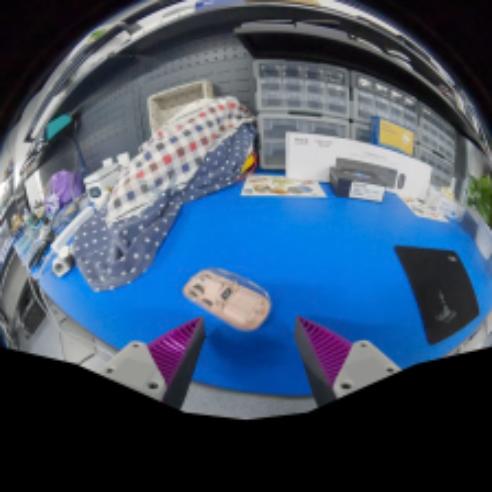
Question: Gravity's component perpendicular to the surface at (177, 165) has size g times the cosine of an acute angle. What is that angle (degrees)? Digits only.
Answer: 86

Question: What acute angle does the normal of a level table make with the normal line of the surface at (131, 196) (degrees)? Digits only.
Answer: 64

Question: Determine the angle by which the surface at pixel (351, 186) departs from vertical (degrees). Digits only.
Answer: 4

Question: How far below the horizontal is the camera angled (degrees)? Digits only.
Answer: 39

